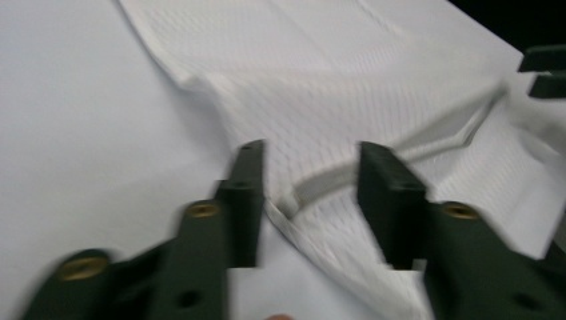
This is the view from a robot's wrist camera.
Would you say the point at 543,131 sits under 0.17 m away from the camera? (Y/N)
N
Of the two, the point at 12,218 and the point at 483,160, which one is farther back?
The point at 483,160
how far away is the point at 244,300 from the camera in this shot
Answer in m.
Roughly 0.13 m
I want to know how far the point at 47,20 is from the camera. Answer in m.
Roughly 0.18 m
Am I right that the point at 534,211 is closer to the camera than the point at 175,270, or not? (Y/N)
N
